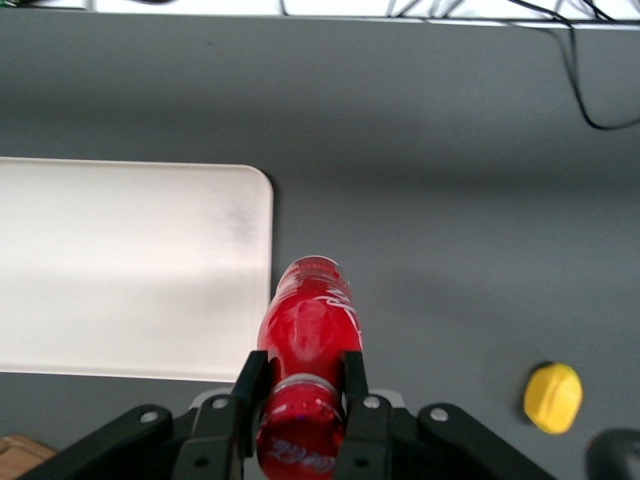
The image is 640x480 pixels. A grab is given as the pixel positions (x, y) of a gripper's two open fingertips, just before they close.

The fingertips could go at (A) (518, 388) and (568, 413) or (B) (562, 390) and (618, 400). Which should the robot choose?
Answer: A

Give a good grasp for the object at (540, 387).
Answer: [[526, 422], [555, 356]]

